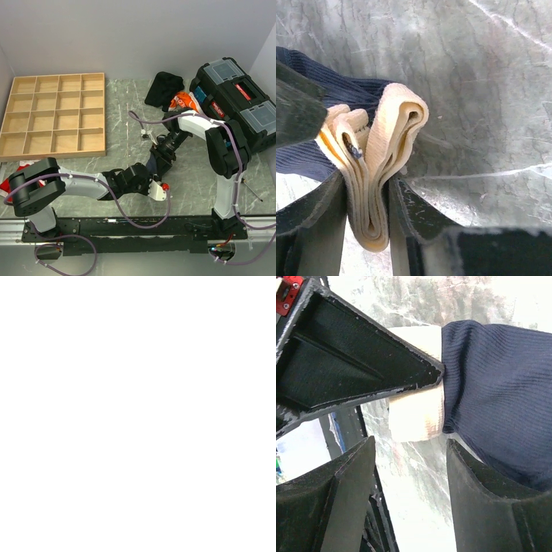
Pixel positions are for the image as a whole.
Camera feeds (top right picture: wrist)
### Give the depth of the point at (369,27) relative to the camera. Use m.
Looks like 0.157 metres.

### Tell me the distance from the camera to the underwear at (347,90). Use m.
0.155 metres, roughly.

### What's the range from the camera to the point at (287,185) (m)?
I'd estimate 0.217 metres.

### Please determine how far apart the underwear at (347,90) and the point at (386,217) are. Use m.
Somewhere around 0.073 metres.

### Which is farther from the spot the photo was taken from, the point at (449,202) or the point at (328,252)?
It's the point at (449,202).

